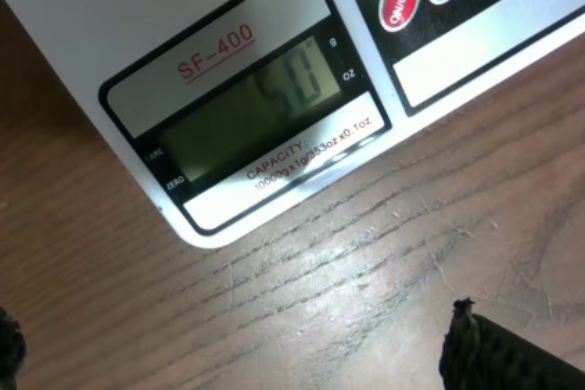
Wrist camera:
The distance separating the display seen at column 277, row 97 from the fingertips is 2.7 inches.
Moving straight along its axis, the tool tip reaches the level of the white rounded-rectangular digital scale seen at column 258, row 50 after 2.2 inches.
To be in line with the white rounded-rectangular digital scale, the fingertips should slide 0.3 inches to the right.
